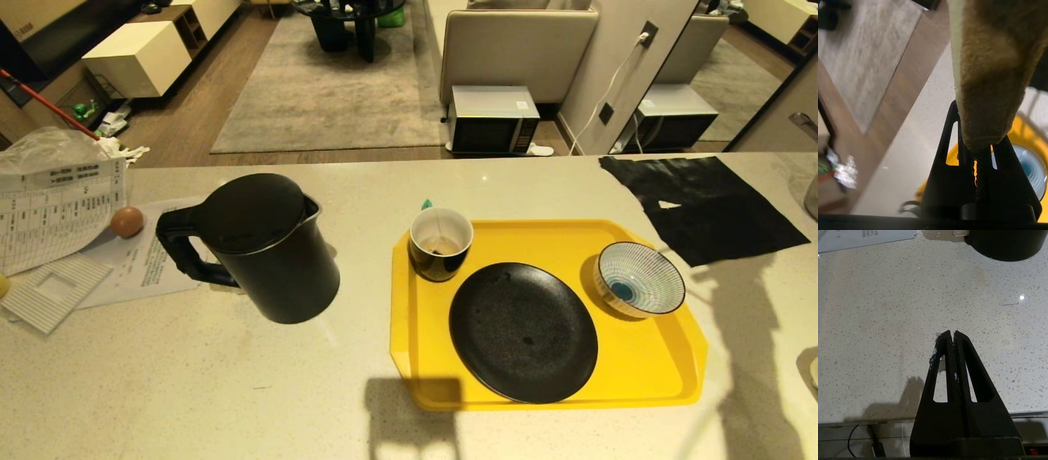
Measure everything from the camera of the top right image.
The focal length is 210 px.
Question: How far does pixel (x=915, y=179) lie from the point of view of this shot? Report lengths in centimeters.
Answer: 60.5 centimeters

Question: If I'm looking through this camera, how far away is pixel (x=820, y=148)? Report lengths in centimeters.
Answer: 286.9 centimeters

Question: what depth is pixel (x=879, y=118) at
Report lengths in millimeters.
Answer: 2125 millimeters

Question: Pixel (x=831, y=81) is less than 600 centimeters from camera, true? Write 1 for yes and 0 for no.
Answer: 1

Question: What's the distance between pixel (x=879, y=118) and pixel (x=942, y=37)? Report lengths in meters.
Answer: 1.039 meters

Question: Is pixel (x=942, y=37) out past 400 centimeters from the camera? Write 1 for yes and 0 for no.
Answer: 0

